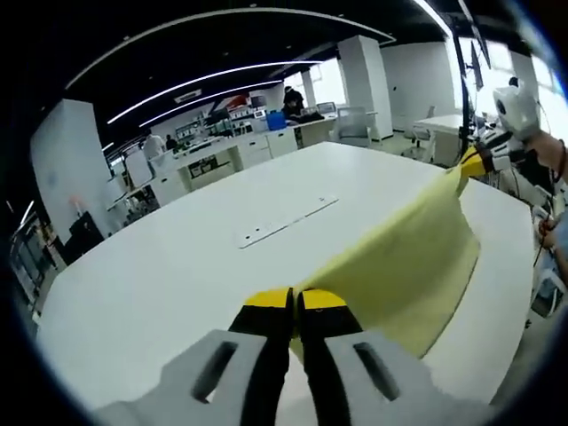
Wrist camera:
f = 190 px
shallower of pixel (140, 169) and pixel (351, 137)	Pixel (140, 169)
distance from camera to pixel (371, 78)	320 centimeters
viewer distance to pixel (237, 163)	251 centimeters
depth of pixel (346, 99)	442 centimeters
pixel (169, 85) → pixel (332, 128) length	414 centimeters
